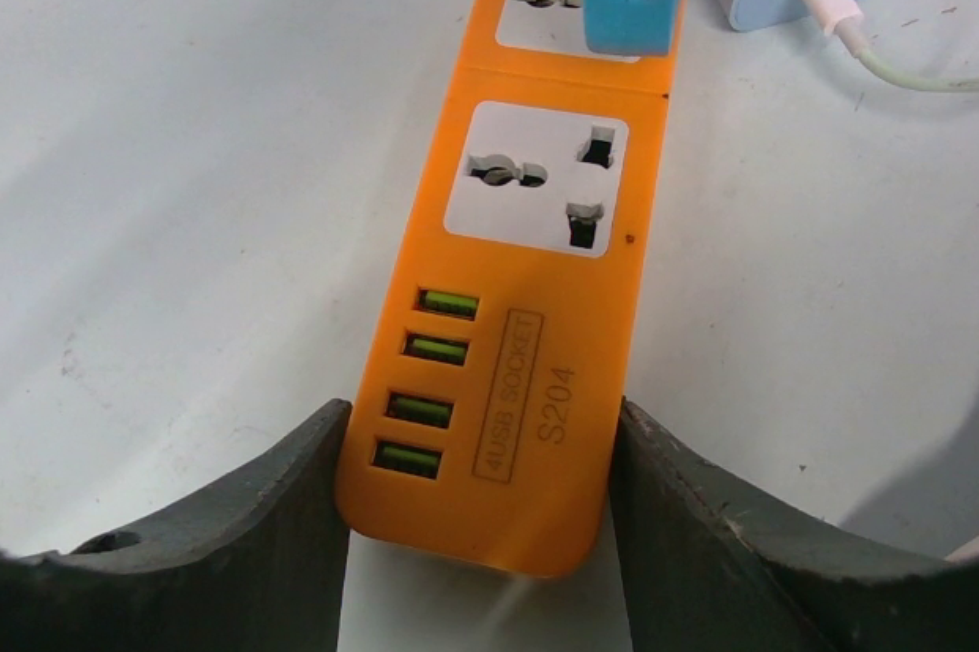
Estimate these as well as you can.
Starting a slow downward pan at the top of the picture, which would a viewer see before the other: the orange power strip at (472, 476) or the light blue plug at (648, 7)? the light blue plug
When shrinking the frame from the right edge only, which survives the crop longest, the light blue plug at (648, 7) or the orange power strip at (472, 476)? the orange power strip
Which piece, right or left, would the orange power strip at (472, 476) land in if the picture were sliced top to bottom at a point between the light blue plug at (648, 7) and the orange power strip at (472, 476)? left
